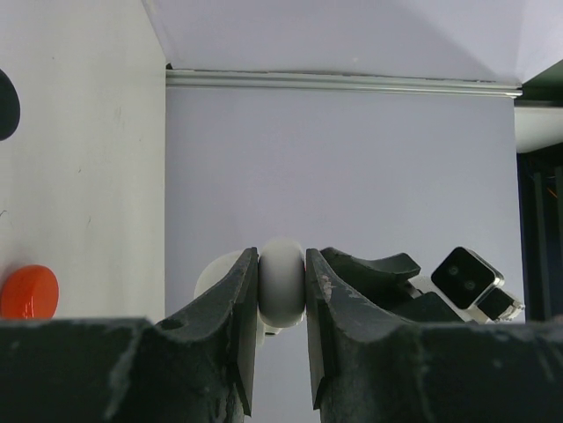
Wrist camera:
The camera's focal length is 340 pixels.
3D dist the point at (x=143, y=307) to the point at (x=24, y=262):
34 centimetres.
3D distance between the point at (x=504, y=183) and the point at (x=537, y=162):
146 centimetres.
camera distance the point at (x=537, y=162) minus the point at (x=143, y=307):
146 centimetres.
the point at (x=318, y=301) / the point at (x=499, y=104) distance:
106 centimetres.
